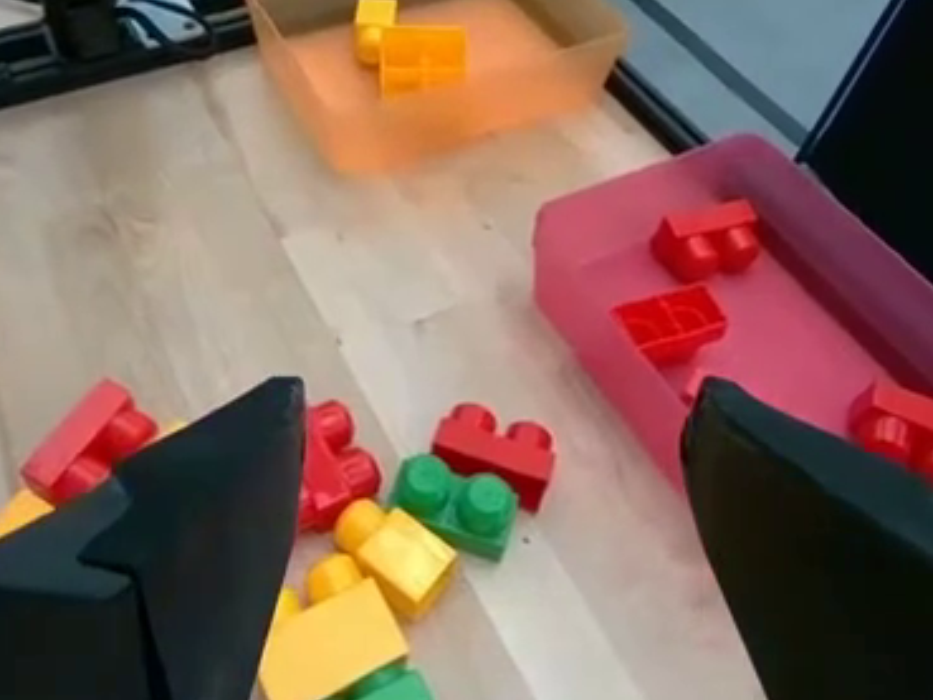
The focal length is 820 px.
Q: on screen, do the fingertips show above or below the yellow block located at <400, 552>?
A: above
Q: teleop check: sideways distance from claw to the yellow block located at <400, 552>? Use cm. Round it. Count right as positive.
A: -2
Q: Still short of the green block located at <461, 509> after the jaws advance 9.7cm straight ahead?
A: yes
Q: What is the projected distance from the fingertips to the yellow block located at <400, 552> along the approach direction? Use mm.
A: 220
